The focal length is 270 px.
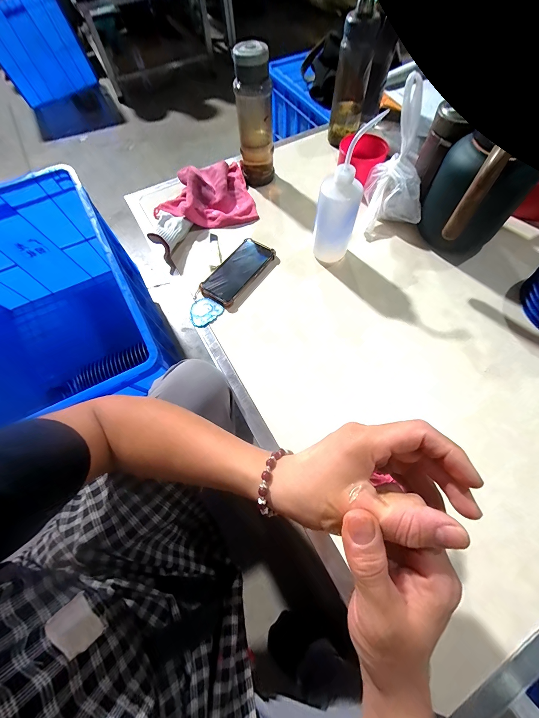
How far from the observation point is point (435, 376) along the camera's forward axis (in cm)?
43.9

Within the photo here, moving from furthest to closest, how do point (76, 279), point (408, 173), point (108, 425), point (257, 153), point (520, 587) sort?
point (76, 279), point (257, 153), point (408, 173), point (520, 587), point (108, 425)

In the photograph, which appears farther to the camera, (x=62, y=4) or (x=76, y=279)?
(x=62, y=4)

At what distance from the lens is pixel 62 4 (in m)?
1.43

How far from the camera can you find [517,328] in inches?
18.81

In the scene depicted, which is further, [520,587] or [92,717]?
[520,587]

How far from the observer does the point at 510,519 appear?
0.35 m

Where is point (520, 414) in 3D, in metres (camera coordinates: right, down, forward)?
(0.380, 0.084, 0.411)

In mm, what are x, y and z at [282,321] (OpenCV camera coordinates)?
(23, -69, 500)

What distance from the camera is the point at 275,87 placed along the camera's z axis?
1.13 meters

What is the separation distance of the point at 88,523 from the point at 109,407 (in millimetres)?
160

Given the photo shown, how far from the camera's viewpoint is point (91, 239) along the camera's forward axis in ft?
2.97

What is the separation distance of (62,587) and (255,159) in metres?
0.79

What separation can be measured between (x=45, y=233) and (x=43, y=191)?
15.4cm

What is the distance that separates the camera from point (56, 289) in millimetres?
1014

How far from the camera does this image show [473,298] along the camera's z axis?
505 millimetres

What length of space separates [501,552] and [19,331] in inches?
58.44

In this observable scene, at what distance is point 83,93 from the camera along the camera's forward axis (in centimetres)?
168.6

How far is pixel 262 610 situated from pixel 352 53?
1.31m

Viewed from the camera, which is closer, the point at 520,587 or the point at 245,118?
the point at 520,587

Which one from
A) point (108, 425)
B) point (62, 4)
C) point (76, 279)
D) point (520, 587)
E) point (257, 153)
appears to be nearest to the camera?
point (108, 425)

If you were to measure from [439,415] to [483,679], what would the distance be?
0.29 metres

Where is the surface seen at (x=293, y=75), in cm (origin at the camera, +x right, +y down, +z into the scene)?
(10.0, -117.2, 112.2)
